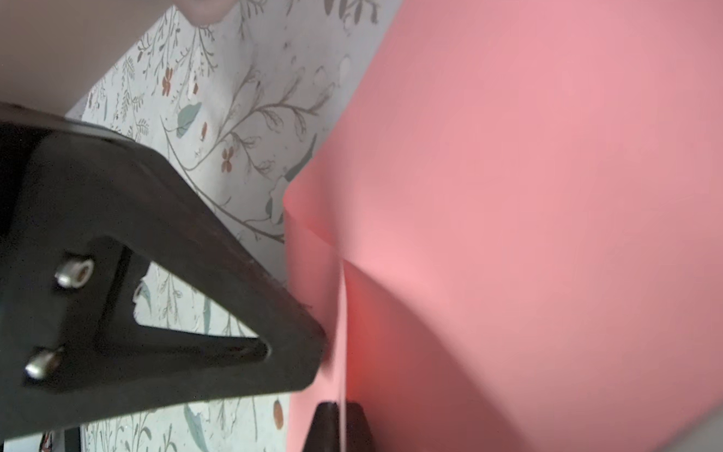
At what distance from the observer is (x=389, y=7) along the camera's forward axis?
0.104m

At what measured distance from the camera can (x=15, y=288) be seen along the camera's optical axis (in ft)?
0.232

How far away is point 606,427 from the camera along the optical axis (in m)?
0.063

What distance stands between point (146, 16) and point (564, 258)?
0.362 feet

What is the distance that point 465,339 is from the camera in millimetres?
80

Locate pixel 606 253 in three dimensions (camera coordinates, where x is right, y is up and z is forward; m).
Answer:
(0.041, -0.004, 0.064)

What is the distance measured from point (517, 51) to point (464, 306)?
0.051 m

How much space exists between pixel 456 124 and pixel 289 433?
0.100m

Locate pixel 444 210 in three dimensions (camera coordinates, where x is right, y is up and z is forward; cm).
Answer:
(1.9, 0.4, 8.6)

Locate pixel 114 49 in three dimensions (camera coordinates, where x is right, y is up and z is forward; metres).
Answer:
(-0.063, 0.042, 0.089)

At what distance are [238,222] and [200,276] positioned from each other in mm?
66

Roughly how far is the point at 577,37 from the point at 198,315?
16.7cm

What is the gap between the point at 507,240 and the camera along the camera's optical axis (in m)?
0.075

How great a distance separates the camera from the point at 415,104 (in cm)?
9.4

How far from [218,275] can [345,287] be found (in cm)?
3.5

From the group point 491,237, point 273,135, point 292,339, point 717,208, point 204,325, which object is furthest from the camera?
point 204,325

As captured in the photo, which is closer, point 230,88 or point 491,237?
point 491,237

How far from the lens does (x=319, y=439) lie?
0.079 m

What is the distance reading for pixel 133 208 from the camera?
0.077m

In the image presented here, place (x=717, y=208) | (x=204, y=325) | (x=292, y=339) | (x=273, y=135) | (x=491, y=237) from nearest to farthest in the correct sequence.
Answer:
(x=717, y=208)
(x=491, y=237)
(x=292, y=339)
(x=273, y=135)
(x=204, y=325)

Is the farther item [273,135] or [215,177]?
[215,177]

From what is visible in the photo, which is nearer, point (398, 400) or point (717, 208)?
point (717, 208)

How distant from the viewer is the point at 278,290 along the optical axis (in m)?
0.100
